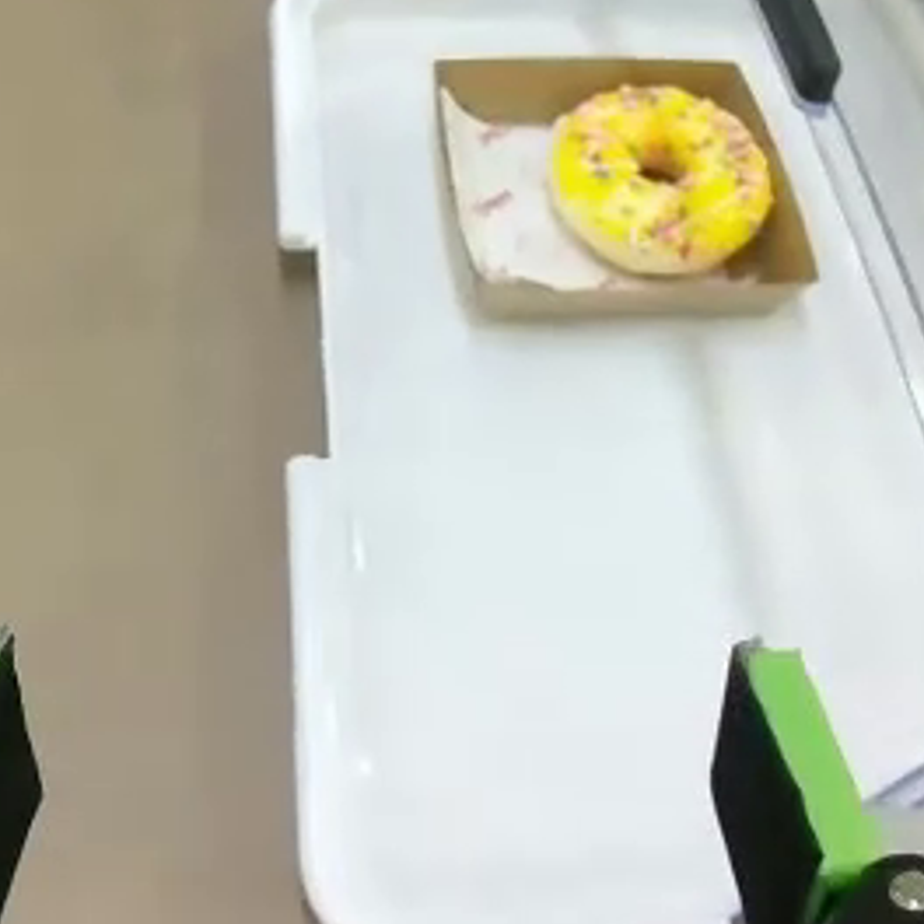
### Let me know the depth of the donut at (663, 187). (Unit: cm) A rough figure will do. Spell it out.
fifty centimetres

### Test: the donut at (663, 187) width greater than 4.9 centimetres?
yes

